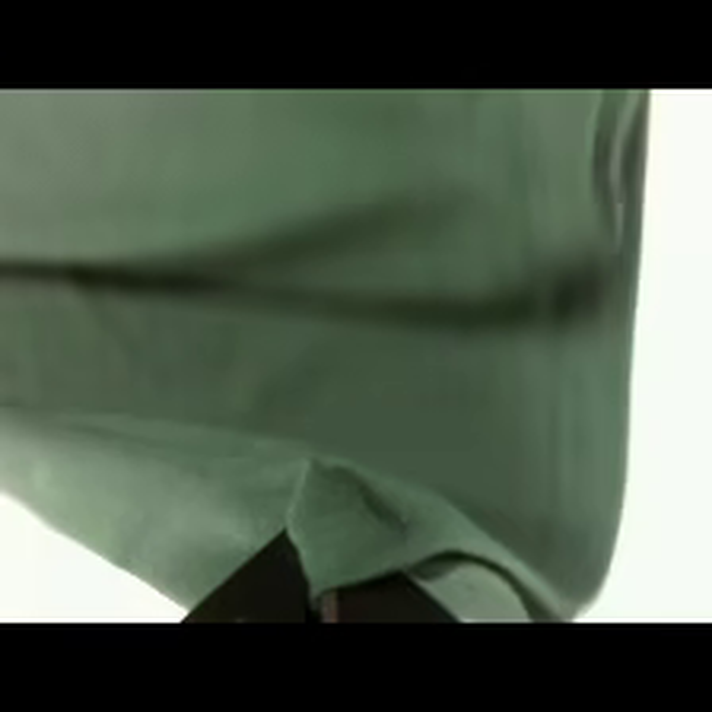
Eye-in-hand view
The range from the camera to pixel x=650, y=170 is 17.7 cm.
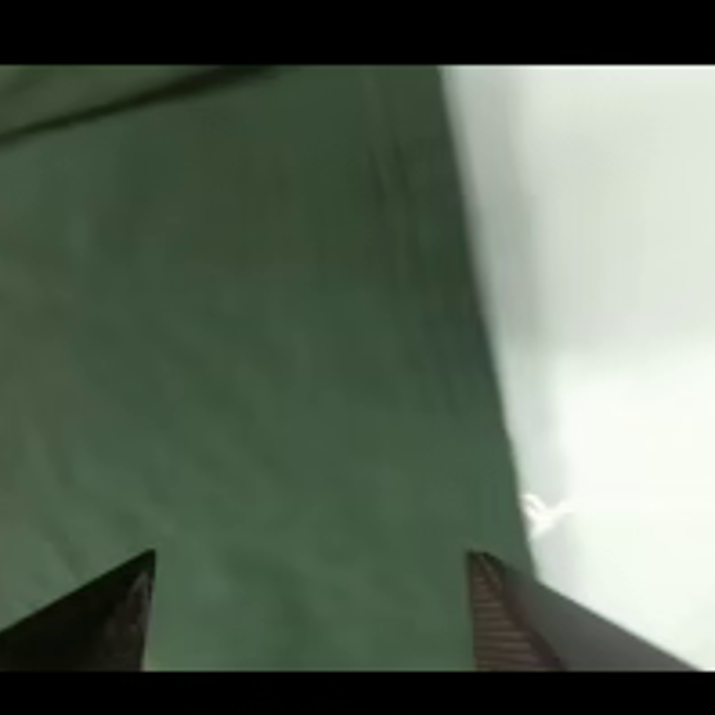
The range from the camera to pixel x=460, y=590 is 24.2 cm.
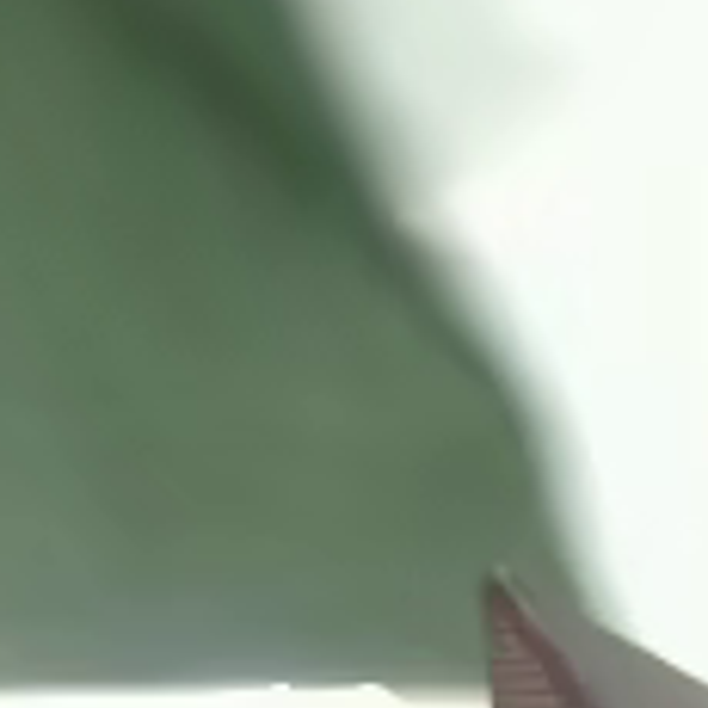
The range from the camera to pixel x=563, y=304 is 23.8 cm.
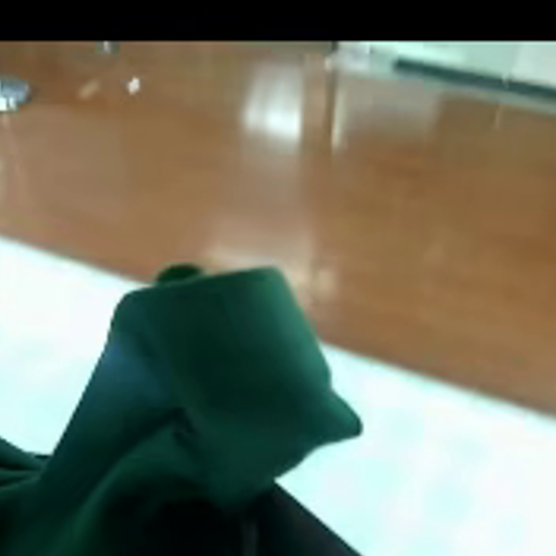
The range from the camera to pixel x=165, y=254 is 104.5 cm.
